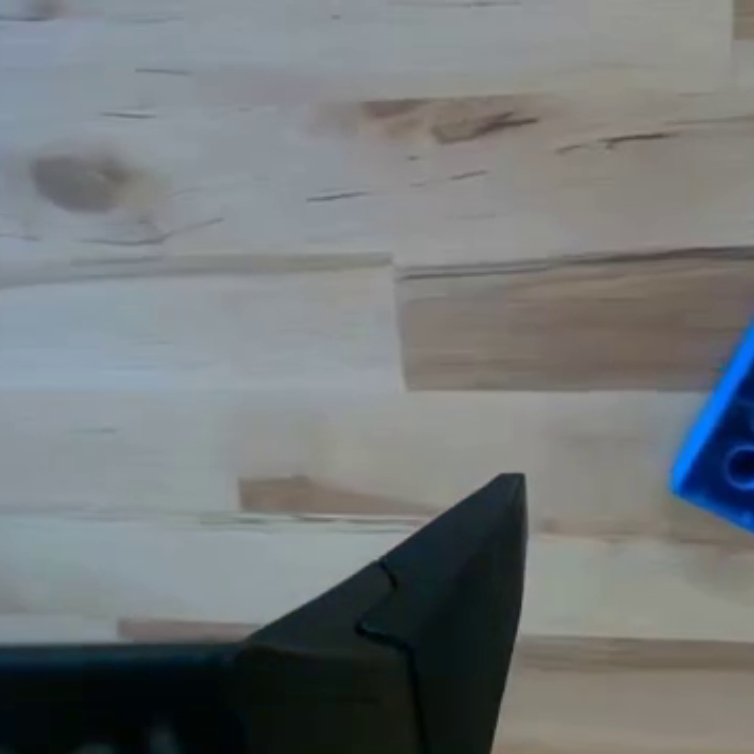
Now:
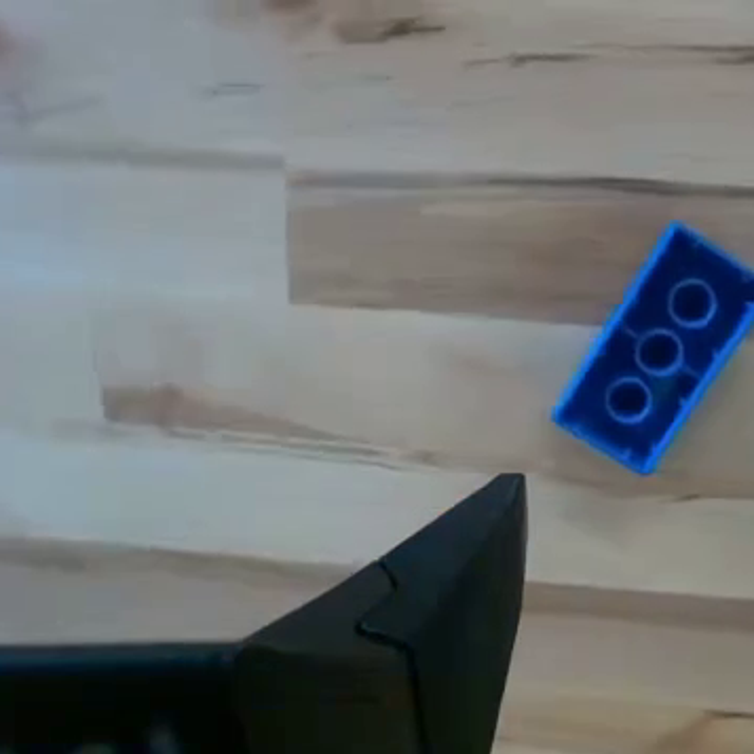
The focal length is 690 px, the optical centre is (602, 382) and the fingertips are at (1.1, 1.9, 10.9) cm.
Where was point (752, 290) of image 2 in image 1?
out of view
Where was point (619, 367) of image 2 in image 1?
[736, 436]
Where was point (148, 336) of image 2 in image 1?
[276, 431]
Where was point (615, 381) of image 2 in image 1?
[732, 449]
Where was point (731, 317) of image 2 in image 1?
out of view
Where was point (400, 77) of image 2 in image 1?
[496, 169]
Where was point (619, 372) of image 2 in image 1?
[736, 441]
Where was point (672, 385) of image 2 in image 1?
out of view
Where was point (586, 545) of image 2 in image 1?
[708, 603]
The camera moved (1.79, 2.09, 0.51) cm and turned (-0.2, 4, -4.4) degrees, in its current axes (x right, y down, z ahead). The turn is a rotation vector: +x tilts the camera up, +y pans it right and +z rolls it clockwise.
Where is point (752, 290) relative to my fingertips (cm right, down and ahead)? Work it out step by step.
In image 1: out of view, so can't triangulate
Depth ≈ 18.5 cm
Right of the camera = (x - centre x) × depth / focal length = (752 - 602) × 18.5 / 690 = 4.0 cm
Down from the camera = (y - centre y) × depth / focal length = (290 - 382) × 18.5 / 690 = -2.5 cm
Offset = (right, down, depth) - fingertips = (4.0, -2.5, 18.5) - (1.1, 1.9, 10.9) = (2.9, -4.4, 7.6) cm
Would closing now pinch that exact spot? no
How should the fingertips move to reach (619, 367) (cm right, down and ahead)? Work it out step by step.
In image 1: (736, 436)
Lens distortion: small
With the camera's turn undone = (736, 436) rotated by (0.2, -4, 4.4) degrees = (682, 441)
Parallax in y = 441 - 367 = 74 px
Pixels from centre = 441 - 382 = 59 px
Depth = (focal length × move down - pixels from centre × move ahead) / parallax = (690 × 2.09 - 59 × 0.51) / 74 = (1442.1 - 30.09) / 74 = 1412.01 / 74 = 19.1 cm
Right of the camera = (x - centre x) × depth / focal length = (619 - 602) × 19.1 / 690 = 0.5 cm
Down from the camera = (y - centre y) × depth / focal length = (367 - 382) × 19.1 / 690 = -0.4 cm
Offset = (right, down, depth) - fingertips = (0.5, -0.4, 19.1) - (1.1, 1.9, 10.9) = (-0.6, -2.3, 8.2) cm
Would closing now pinch that exact spot? no
